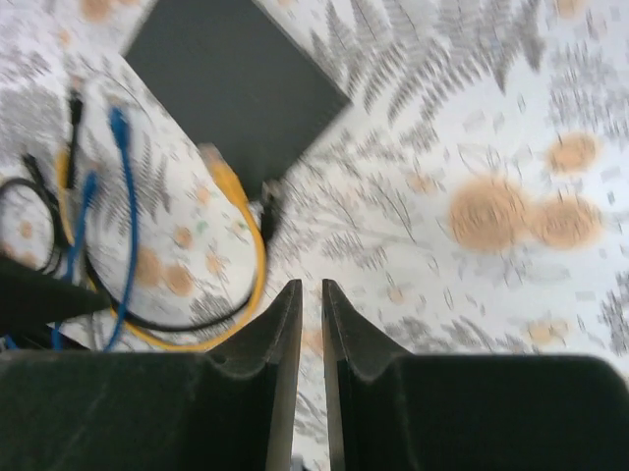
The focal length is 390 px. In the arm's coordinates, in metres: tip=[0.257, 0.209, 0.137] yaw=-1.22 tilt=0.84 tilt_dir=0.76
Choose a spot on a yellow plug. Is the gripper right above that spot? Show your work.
Yellow plug: at (226, 179)
Spot straight below the gripper: (388, 248)
Offset right in the image ≈ -0.109 m
Offset up in the image ≈ 0.047 m
Image right, in the arm's axes = (cos(yaw), sin(yaw)) = (cos(-1.22), sin(-1.22)) = (0.344, -0.939)
Image up, in the arm's axes = (-sin(yaw), cos(yaw)) = (0.939, 0.344)
Move = offset right × image right + offset up × image up = -0.109 × (0.344, -0.939) + 0.047 × (0.939, 0.344) = (0.007, 0.119) m
Target = tip + move = (0.257, 0.209) + (0.007, 0.119) = (0.264, 0.328) m
Length of the move = √(0.007² + 0.119²) = 0.119 m
Lined up (within 0.02 m)? 0.119 ≥ 0.02, so no
